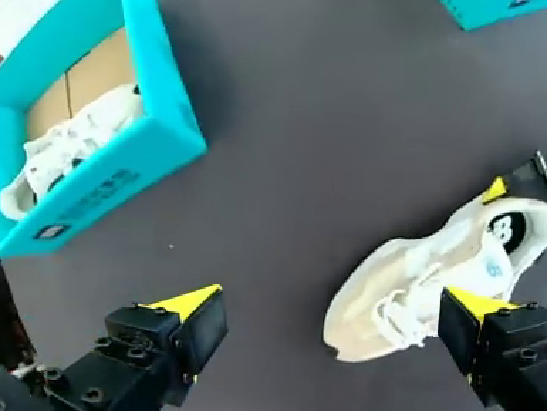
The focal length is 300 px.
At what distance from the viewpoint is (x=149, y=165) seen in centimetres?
33.1

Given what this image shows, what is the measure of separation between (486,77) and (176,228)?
1.575 ft

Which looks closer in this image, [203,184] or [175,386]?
[175,386]

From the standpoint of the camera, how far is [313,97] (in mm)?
359

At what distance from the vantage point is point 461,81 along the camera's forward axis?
32.6 centimetres

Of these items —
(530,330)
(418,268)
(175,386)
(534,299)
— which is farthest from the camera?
(534,299)

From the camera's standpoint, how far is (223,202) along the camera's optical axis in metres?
0.37

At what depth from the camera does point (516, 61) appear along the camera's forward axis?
0.31m

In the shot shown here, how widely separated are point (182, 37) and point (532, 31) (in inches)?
22.98

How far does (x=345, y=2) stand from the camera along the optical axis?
35.4cm

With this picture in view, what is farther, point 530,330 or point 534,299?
point 534,299

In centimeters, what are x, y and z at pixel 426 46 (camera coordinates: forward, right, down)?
(33.5, 20.6, -22.2)

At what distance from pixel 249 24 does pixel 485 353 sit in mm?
445

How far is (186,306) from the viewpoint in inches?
3.81

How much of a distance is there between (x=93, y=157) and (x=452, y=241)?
0.36 meters

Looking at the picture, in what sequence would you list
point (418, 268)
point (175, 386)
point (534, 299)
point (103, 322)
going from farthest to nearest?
point (103, 322)
point (534, 299)
point (418, 268)
point (175, 386)

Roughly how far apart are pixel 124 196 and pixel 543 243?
0.52 metres

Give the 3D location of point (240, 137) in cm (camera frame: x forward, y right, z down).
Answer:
(37.2, -4.3, -8.5)

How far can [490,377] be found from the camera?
58 millimetres

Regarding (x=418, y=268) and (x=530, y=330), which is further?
(x=418, y=268)

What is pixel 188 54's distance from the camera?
0.39 meters

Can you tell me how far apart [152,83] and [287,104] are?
172 mm

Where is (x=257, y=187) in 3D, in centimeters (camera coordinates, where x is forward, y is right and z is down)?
(36.7, -1.9, -2.2)
